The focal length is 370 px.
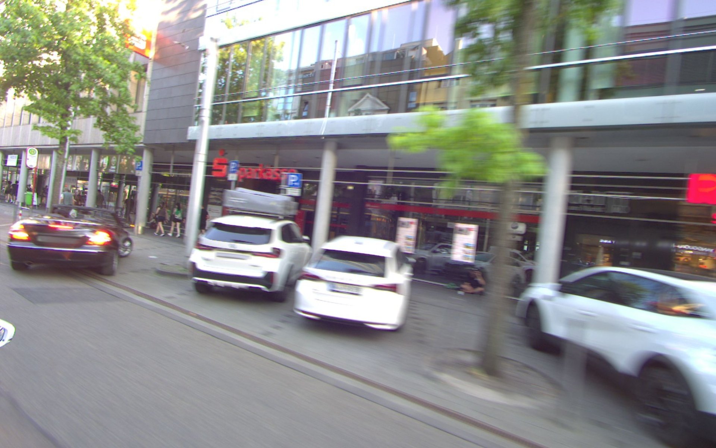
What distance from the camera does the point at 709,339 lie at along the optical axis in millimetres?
3346

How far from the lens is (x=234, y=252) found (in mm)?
6632

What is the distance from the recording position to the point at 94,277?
7.74 meters

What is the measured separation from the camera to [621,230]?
32.6ft

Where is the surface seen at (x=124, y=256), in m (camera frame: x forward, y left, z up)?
(10.46, 6.67, -0.62)

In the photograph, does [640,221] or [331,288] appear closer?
[331,288]

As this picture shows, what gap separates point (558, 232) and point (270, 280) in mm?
6170

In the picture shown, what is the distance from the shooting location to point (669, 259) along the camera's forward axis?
936cm

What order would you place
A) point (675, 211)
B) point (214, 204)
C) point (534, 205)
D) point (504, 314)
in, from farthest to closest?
point (214, 204), point (534, 205), point (675, 211), point (504, 314)

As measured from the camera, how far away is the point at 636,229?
9745 millimetres

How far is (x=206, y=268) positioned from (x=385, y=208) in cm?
815

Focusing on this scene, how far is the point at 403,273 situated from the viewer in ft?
20.9

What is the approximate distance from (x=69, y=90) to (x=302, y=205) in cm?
933

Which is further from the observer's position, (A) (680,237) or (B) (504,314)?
(A) (680,237)

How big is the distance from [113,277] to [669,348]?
369 inches

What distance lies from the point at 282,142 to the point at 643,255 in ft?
35.9

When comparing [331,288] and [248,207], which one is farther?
[248,207]

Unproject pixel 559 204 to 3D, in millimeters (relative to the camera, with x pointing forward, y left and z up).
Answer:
(7999, -4340, 621)

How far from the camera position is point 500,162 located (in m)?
3.87

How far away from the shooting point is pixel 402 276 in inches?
240

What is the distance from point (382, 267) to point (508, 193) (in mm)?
2060

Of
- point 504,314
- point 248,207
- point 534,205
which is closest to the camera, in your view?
point 504,314

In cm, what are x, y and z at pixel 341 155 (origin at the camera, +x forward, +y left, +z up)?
(1253, 61, 259)
